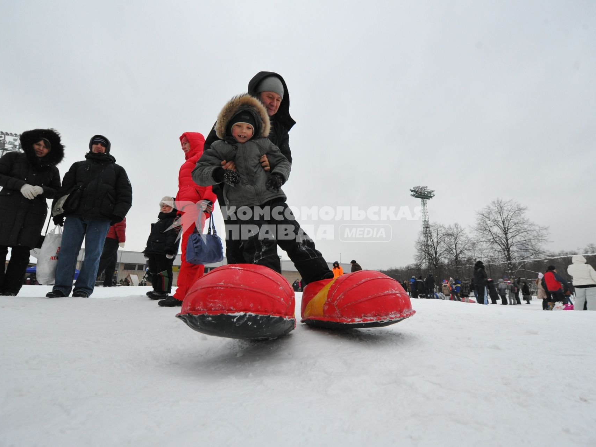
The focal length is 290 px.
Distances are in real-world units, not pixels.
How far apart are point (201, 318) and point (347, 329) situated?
39.5 inches

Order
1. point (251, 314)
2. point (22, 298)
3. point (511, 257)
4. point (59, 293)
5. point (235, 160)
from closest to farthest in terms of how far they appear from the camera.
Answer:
point (251, 314)
point (235, 160)
point (22, 298)
point (59, 293)
point (511, 257)

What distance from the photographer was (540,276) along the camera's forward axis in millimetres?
13632

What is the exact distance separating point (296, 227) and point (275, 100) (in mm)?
1159

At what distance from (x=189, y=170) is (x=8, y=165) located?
197cm

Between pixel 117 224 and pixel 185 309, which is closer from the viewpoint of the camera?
pixel 185 309

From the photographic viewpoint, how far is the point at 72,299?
281 centimetres

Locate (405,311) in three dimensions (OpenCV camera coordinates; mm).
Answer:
(584, 476, 1610)

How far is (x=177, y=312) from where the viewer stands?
2.71 m

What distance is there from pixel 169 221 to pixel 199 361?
9.30 ft

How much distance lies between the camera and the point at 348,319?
5.16 feet

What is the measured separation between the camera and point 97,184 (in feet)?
11.3

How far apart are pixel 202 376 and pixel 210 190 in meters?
2.32

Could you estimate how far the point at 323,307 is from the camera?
5.73 ft

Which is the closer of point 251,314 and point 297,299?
point 251,314

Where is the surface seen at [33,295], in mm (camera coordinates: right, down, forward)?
(-3755, 1019, 4121)

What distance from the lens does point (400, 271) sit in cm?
4416

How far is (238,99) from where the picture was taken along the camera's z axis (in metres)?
2.01

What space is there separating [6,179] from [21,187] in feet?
0.66

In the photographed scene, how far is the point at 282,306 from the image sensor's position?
131 cm

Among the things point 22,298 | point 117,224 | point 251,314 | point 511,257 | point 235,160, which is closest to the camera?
point 251,314

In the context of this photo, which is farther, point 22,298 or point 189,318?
point 22,298

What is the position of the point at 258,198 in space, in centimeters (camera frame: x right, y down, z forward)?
(-27, -17, 196)
